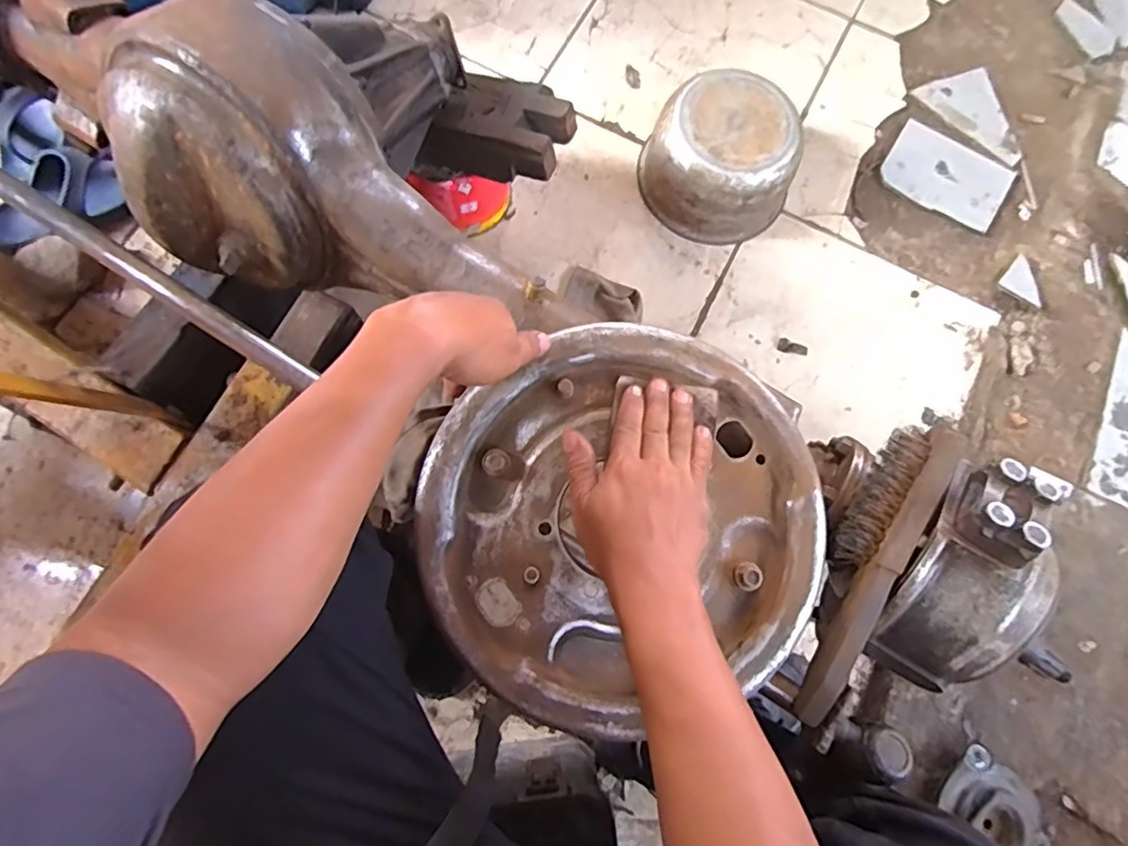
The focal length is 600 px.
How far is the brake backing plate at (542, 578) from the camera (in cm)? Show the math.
Edges: (620, 323), (620, 741)
Actual size ≈ 31.6 cm
Size in pixels = 741 - 323 = 418 px
Distance = focal length * actual size / size in pixels = 600 * 31.6 / 418 = 45.4 cm
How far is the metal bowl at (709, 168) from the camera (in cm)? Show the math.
Edges: (720, 68), (719, 245)
Actual size ≈ 26.1 cm
Size in pixels = sqrt((720 - 719)^2 + (245 - 68)^2) = 177 px
Distance = focal length * actual size / size in pixels = 600 * 26.1 / 177 = 88.5 cm
